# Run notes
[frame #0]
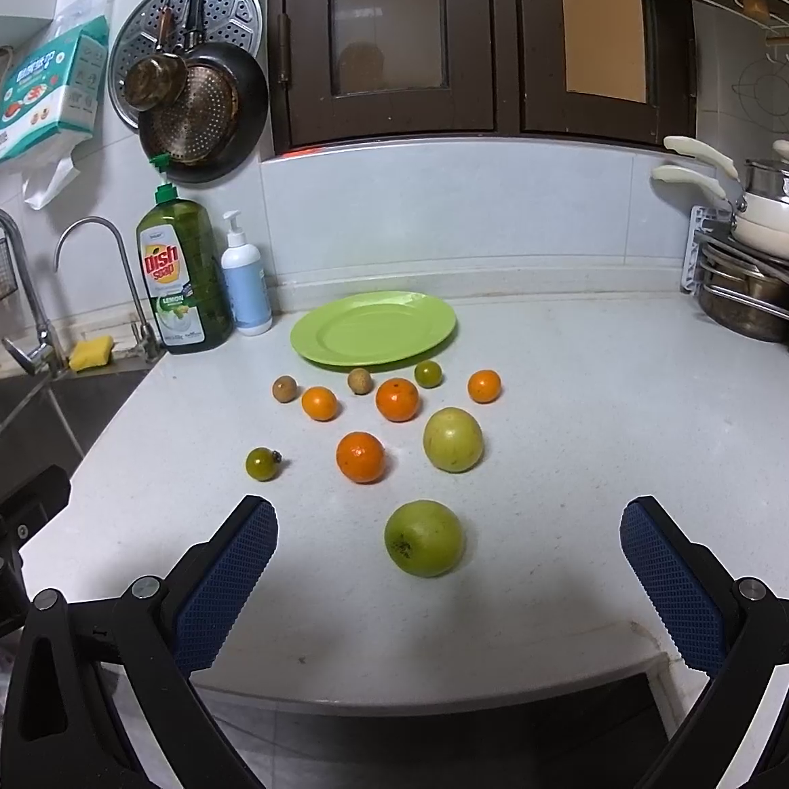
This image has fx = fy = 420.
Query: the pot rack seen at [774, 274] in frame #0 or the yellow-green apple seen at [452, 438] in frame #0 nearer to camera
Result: The yellow-green apple.
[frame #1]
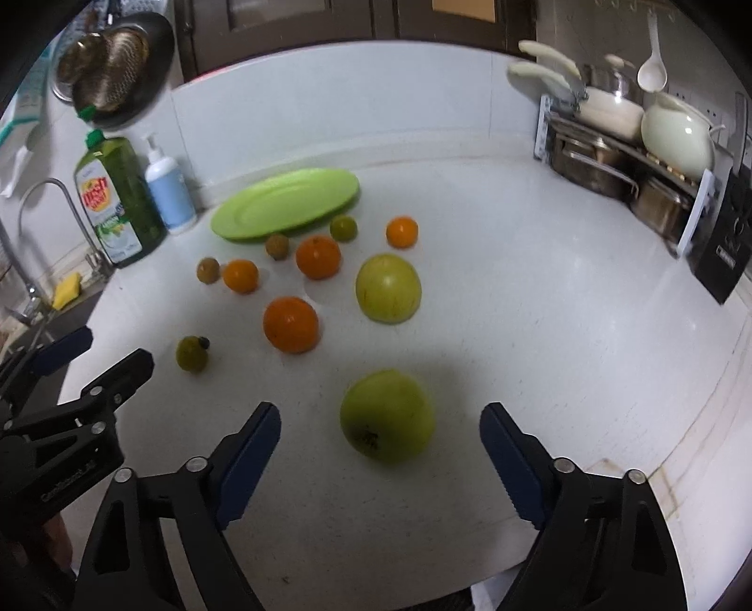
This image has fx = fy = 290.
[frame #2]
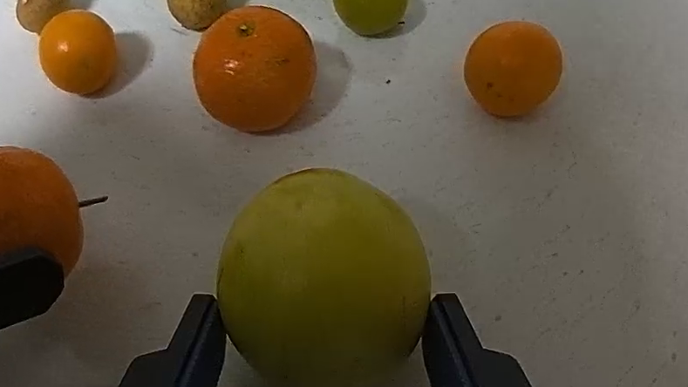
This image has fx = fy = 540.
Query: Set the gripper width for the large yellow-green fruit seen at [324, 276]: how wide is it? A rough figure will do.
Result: 5 centimetres.
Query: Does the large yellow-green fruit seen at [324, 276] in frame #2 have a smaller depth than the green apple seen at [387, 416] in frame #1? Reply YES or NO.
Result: YES.
